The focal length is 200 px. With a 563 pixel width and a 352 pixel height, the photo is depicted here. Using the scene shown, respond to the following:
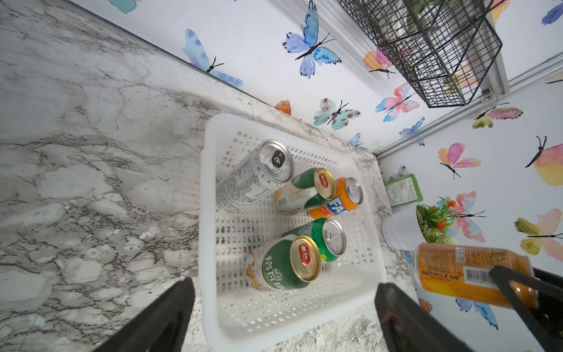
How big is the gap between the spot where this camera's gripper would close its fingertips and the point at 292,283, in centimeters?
16.0

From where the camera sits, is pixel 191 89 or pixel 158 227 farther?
pixel 191 89

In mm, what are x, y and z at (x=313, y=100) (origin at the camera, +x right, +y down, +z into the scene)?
(78, -198, 528)

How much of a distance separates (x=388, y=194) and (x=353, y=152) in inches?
9.85

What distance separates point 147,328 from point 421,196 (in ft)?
2.831

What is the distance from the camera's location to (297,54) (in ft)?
1.369

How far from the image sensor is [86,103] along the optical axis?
26.2 centimetres

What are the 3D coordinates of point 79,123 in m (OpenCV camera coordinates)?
(-0.261, -0.067, 0.250)

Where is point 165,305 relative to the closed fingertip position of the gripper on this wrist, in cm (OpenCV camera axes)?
(-4.7, -0.4, -1.7)

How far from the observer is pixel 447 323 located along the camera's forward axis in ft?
2.086

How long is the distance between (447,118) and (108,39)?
2.989 ft

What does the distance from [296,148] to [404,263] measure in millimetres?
585

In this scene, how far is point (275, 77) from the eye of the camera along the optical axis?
45.6 cm

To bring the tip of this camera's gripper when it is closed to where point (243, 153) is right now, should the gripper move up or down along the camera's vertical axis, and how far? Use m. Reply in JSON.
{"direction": "up", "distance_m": 0.091}

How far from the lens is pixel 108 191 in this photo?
24.6 centimetres

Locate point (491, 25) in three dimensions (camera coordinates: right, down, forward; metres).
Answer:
(0.388, -0.272, 0.370)

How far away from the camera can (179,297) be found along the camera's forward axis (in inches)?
3.43

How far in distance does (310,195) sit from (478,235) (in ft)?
2.102

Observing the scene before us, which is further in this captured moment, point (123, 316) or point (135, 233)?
point (135, 233)

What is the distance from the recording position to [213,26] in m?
0.354

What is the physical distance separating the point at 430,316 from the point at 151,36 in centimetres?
50.0

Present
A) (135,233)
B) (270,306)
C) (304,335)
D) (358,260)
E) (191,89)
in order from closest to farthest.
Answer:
(135,233)
(270,306)
(304,335)
(191,89)
(358,260)

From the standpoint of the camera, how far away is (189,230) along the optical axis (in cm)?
28.7

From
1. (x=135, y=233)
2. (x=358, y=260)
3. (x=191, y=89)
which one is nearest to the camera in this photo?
(x=135, y=233)

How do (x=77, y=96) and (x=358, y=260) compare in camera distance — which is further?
(x=358, y=260)

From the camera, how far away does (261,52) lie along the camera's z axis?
0.404 metres

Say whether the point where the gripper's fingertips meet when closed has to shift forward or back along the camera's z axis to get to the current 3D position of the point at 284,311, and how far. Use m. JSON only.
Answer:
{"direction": "forward", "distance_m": 0.158}
